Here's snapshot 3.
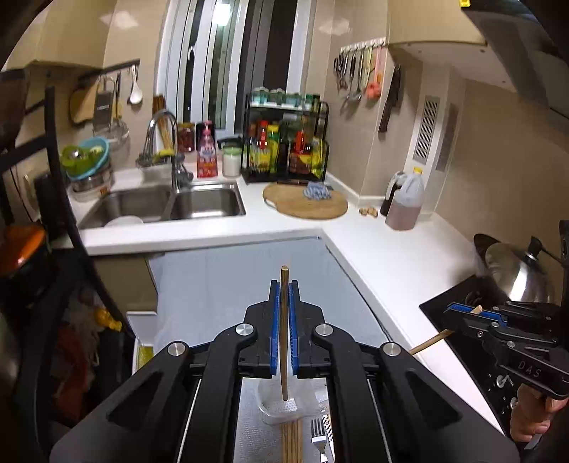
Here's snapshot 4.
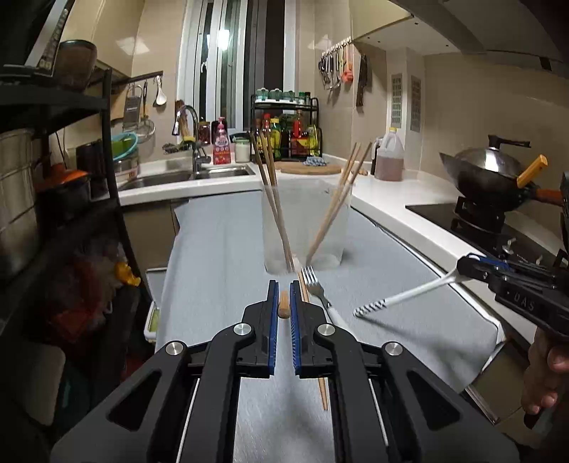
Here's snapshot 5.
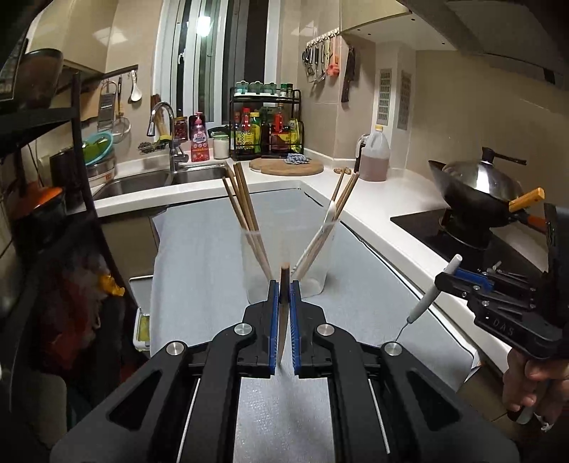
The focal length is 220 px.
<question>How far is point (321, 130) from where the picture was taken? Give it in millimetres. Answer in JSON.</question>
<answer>{"answer_mm": 1013}</answer>
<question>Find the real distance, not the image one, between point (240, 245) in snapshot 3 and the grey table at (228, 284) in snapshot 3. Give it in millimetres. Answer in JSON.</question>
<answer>{"answer_mm": 166}</answer>
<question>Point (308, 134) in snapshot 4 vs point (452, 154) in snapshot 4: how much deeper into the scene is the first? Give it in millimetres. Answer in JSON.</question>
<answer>{"answer_mm": 464}</answer>
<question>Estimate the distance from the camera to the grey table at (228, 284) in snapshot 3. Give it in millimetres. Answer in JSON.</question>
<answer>{"answer_mm": 526}</answer>
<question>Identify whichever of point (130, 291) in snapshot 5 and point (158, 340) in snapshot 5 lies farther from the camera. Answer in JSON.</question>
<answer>{"answer": "point (130, 291) in snapshot 5"}</answer>
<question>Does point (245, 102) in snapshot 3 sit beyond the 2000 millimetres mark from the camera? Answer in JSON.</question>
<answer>{"answer": false}</answer>
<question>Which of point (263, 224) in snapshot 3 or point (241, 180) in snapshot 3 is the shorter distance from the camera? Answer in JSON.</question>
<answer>{"answer": "point (263, 224) in snapshot 3"}</answer>
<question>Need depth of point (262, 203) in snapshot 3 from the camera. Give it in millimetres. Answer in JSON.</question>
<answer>{"answer_mm": 827}</answer>
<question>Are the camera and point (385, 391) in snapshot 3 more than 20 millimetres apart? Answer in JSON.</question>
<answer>{"answer": true}</answer>
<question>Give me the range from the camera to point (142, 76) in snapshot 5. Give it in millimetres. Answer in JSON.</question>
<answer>{"answer_mm": 791}</answer>
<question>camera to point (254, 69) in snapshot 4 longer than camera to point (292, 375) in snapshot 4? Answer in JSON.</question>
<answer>{"answer": true}</answer>
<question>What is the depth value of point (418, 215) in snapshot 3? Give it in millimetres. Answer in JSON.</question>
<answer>{"answer_mm": 757}</answer>
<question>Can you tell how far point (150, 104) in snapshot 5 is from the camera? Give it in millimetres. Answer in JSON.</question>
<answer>{"answer_mm": 907}</answer>
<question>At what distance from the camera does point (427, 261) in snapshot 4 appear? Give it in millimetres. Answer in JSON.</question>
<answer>{"answer_mm": 386}</answer>
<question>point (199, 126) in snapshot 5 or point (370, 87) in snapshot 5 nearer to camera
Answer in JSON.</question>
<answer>{"answer": "point (370, 87) in snapshot 5"}</answer>
